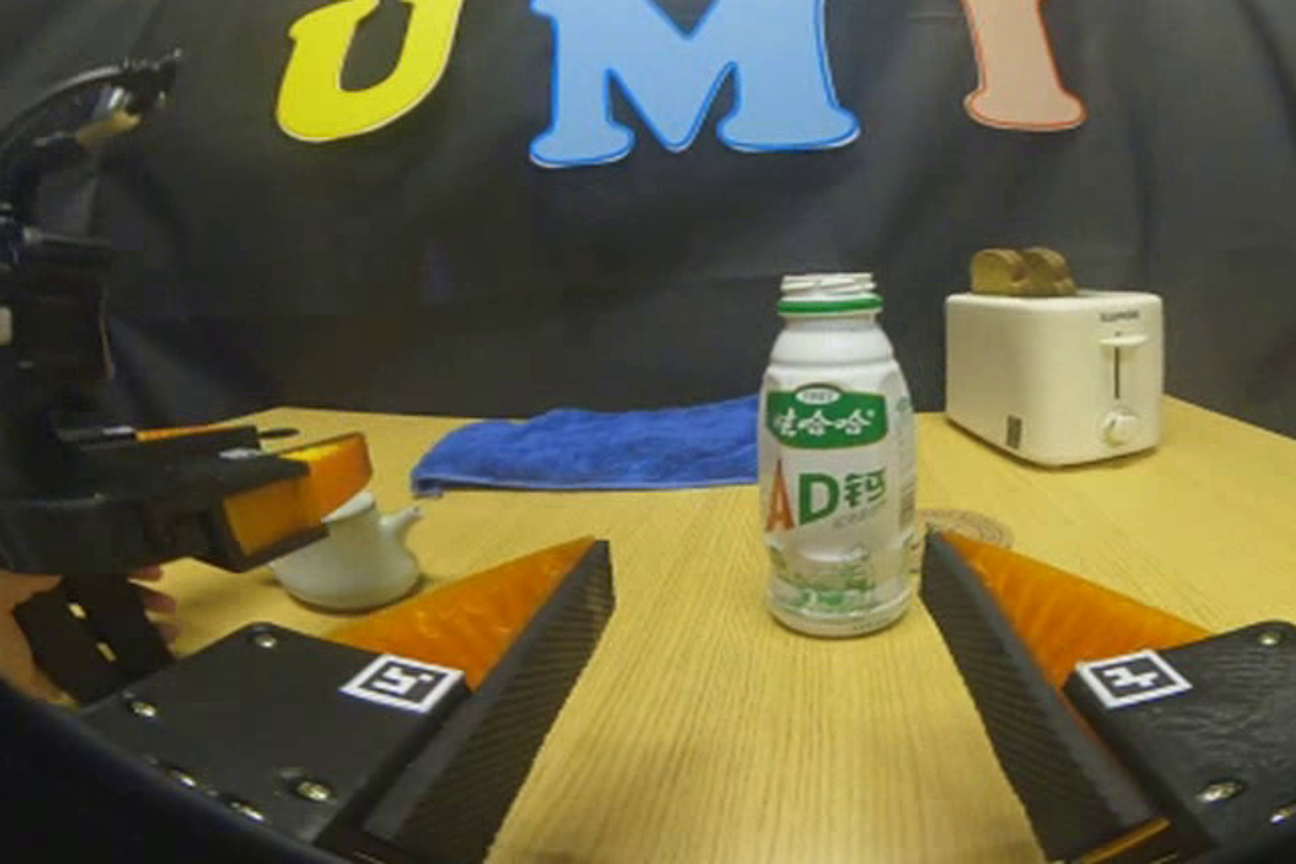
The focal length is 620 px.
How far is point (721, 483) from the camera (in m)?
0.449
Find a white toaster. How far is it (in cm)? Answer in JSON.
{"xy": [1052, 376], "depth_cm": 41.3}
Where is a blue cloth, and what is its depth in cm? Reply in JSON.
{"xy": [576, 447], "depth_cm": 49.1}
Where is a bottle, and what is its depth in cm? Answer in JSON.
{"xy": [836, 406], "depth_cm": 21.7}
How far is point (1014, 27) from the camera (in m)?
0.574
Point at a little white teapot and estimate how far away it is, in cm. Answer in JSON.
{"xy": [352, 574], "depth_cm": 23.4}
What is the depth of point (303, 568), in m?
0.224
